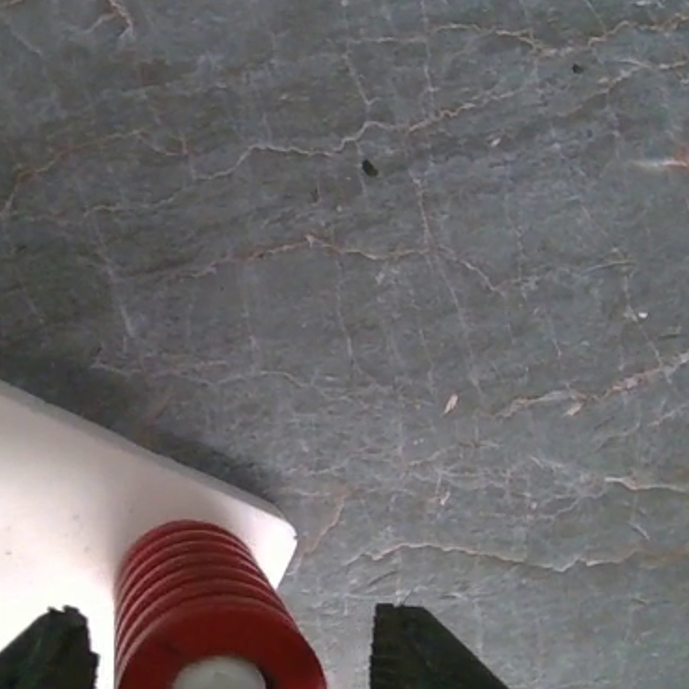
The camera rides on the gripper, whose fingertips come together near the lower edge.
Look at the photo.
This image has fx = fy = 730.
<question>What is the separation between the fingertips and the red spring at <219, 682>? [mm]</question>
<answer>6</answer>
